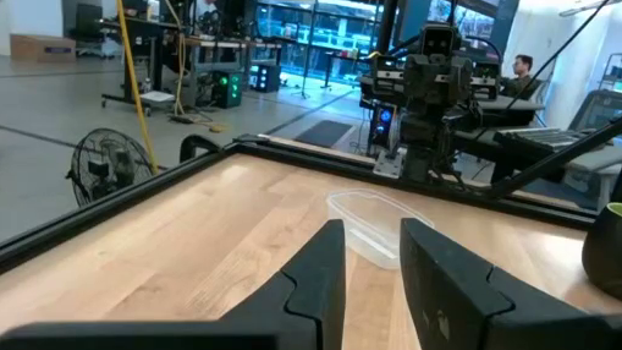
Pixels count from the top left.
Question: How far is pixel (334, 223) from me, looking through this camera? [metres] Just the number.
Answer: 0.10

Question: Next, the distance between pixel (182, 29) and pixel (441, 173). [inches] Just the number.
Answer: 182

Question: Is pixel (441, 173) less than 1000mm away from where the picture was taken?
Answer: Yes

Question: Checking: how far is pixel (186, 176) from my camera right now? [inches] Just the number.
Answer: 26

